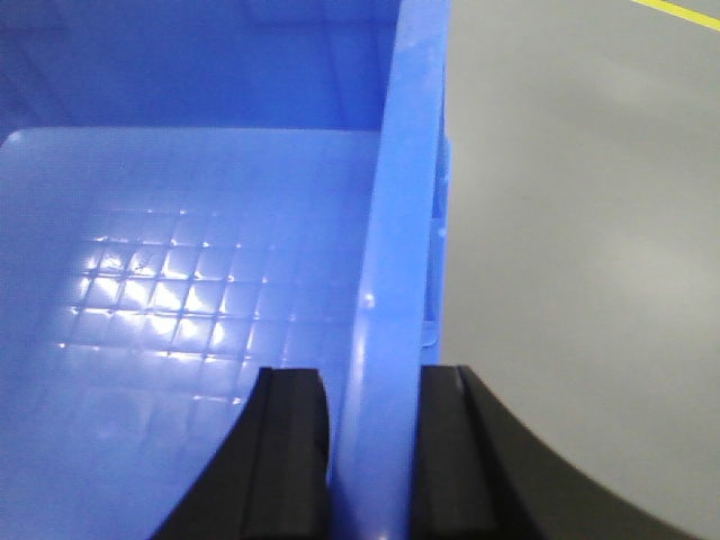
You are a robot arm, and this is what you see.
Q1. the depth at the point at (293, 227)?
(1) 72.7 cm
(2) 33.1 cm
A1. 2

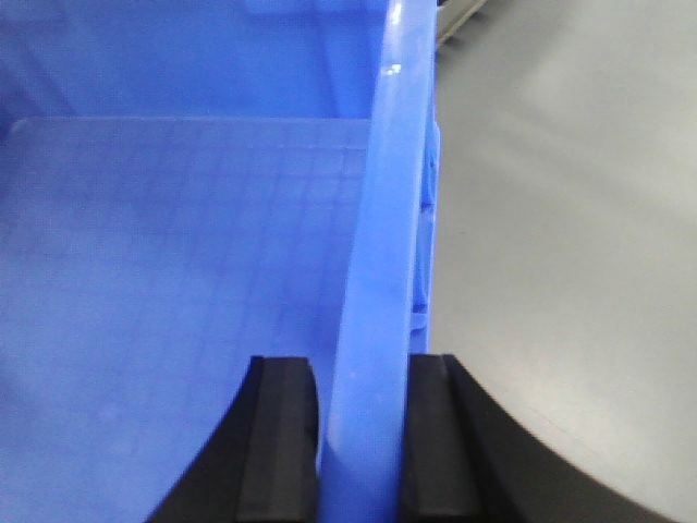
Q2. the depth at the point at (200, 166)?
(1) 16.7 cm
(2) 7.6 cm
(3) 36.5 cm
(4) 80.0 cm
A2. 3

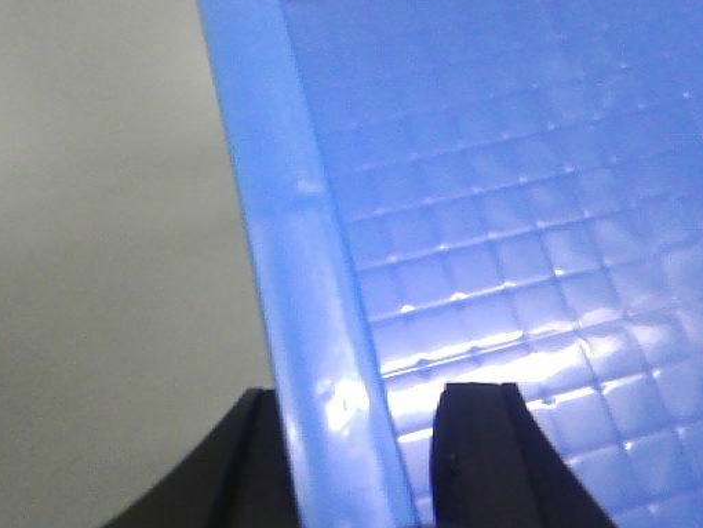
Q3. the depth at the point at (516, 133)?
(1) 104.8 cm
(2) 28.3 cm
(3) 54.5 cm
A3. 2

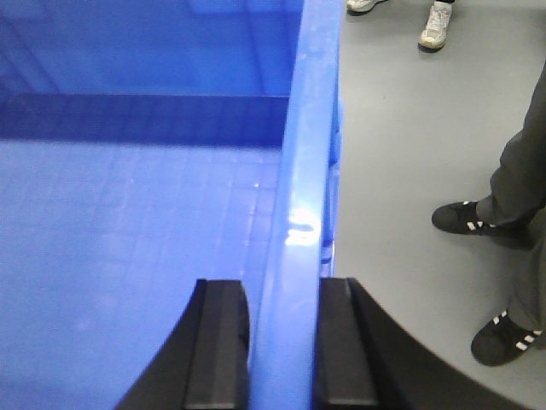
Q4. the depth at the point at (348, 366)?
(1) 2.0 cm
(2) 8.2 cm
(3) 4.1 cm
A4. 2

